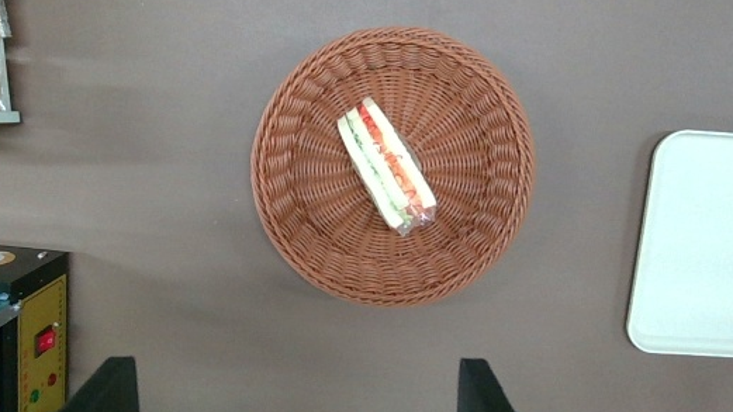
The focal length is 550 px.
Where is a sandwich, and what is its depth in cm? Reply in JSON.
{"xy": [384, 166], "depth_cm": 53.0}
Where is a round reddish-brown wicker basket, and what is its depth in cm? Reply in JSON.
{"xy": [298, 213], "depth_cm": 61.5}
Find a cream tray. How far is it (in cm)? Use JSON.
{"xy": [718, 241], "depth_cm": 63.3}
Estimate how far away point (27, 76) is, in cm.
61.0
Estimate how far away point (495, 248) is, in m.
0.581
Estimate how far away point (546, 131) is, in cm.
61.6
